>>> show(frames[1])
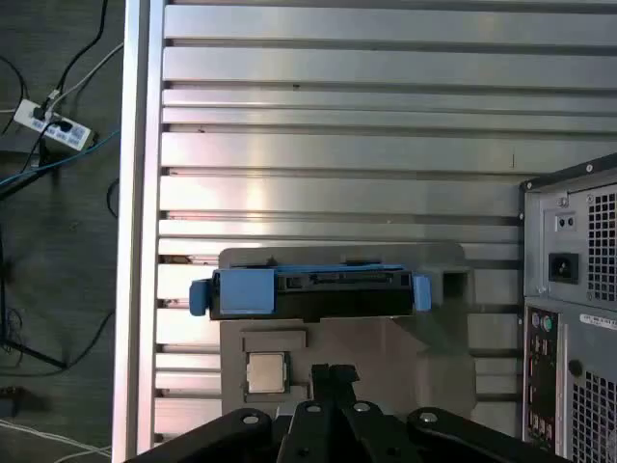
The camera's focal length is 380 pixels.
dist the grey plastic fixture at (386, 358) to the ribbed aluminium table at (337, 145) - 0.194 m
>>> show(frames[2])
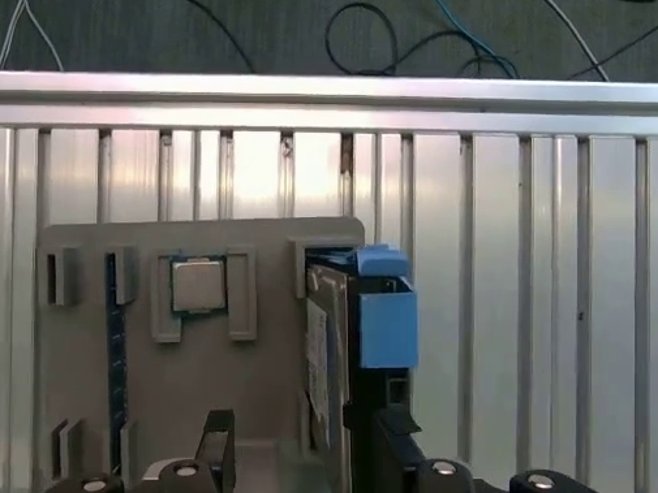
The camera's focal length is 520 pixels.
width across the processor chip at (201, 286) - 0.032 m
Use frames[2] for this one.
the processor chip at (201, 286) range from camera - 0.320 m
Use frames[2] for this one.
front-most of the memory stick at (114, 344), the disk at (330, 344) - the disk
